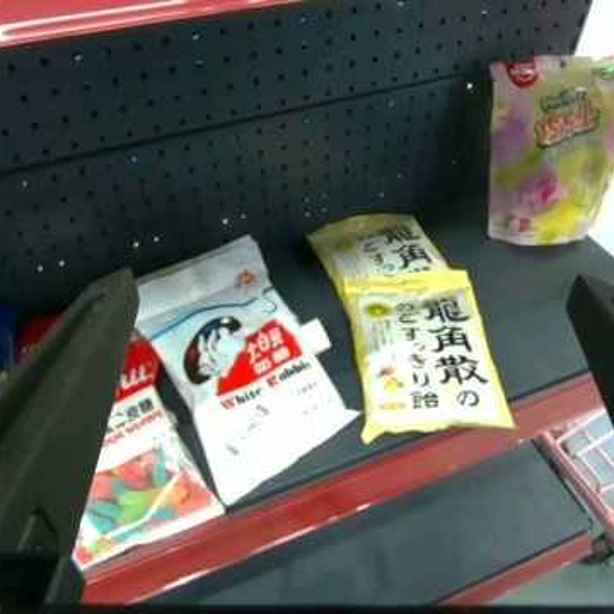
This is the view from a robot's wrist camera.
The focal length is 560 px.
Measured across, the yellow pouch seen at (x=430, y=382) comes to 12.1 cm.
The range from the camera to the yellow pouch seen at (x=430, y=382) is 49.8 cm.
